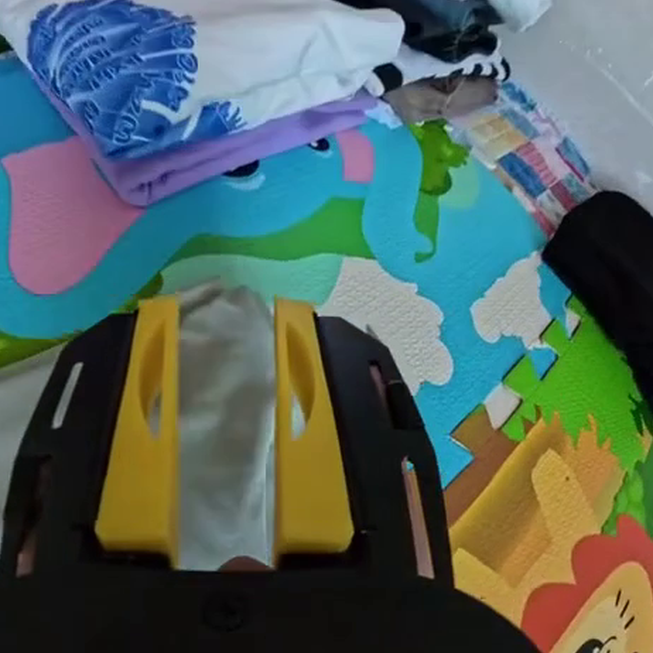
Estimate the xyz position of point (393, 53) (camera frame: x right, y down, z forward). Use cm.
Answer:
(10.1, -32.8, 42.7)

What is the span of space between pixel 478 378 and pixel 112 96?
426 millimetres

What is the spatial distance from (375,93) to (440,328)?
322mm

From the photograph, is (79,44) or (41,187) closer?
(79,44)

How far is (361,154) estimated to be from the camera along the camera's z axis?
50.8cm

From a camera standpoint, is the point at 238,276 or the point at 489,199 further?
the point at 489,199

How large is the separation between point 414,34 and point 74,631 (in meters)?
0.622

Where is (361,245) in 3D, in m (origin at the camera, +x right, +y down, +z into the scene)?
(0.039, -0.088, 0.435)

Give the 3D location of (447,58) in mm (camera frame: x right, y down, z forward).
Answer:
(200, -381, 507)

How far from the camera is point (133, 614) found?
0.138 feet

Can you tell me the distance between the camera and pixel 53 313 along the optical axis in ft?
0.938

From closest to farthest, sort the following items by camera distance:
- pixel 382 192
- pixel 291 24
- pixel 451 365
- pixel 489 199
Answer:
pixel 291 24 < pixel 451 365 < pixel 382 192 < pixel 489 199

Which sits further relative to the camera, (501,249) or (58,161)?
(501,249)

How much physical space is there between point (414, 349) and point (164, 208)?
28.9 centimetres

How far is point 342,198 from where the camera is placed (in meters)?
0.459

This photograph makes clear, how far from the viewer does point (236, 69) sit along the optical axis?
29.2 cm

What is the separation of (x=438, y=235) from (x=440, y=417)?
225mm

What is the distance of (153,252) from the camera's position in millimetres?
346

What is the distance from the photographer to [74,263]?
31.1 cm

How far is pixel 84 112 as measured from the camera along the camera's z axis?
25.4 cm

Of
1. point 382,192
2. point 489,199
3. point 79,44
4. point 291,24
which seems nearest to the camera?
point 79,44

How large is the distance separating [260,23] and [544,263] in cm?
47.5

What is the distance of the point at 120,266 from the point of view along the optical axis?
0.327 meters
